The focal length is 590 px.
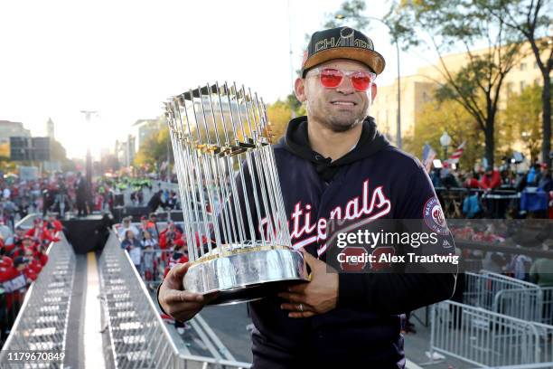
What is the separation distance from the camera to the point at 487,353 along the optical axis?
28.1 ft

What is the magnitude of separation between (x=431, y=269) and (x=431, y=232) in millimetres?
125

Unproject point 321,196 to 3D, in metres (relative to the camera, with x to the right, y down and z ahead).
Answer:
(0.16, 0.04, 2.19)

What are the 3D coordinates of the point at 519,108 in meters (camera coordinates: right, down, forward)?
(22.20, -6.91, 54.38)

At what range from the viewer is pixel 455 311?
1029cm

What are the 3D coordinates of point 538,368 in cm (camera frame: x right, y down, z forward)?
(221, 155, 501)

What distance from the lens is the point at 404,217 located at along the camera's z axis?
2078 mm

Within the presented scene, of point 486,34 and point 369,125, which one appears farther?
point 486,34

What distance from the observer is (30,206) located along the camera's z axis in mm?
38875

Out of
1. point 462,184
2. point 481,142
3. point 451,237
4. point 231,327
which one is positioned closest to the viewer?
point 451,237

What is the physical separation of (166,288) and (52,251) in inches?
519

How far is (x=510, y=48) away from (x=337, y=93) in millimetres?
25162

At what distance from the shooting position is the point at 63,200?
31812 mm

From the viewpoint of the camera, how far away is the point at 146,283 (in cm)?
1536

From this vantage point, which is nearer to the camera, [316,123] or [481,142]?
[316,123]

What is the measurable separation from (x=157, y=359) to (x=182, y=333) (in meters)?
5.80

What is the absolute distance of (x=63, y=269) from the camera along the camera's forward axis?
14812 millimetres

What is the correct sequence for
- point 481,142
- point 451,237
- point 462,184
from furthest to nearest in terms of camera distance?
point 481,142, point 462,184, point 451,237

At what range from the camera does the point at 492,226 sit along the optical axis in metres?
15.2

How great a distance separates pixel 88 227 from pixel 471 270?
15192mm

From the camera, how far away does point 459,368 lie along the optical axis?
930cm

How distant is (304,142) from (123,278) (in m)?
9.83

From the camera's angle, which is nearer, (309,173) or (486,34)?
(309,173)
